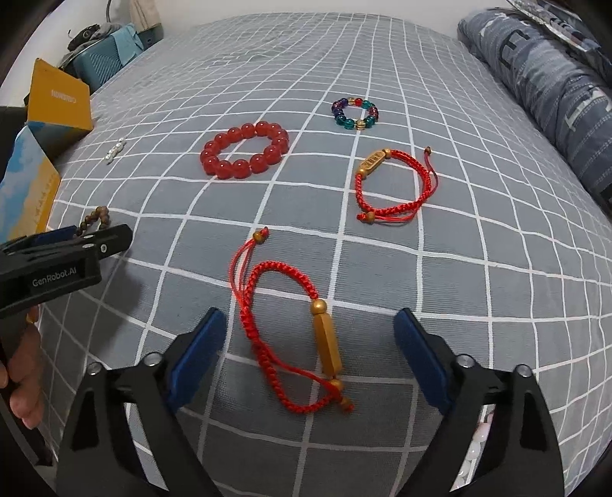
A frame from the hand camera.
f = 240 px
Operator: Please tell me whether the point at (114,286) or the point at (275,136) is farther from the camera.
Robot: point at (275,136)
Operator: For this image, determine the depth of the point at (370,65). (in mm) A rough figure will do.
Robot: 345
Operator: For the point at (282,139) and the point at (423,403), whose distance to the camera is larger?
Robot: point at (282,139)
Operator: Between the point at (148,310) and the point at (415,164), which is further from where the shot was taken?
Robot: point at (415,164)
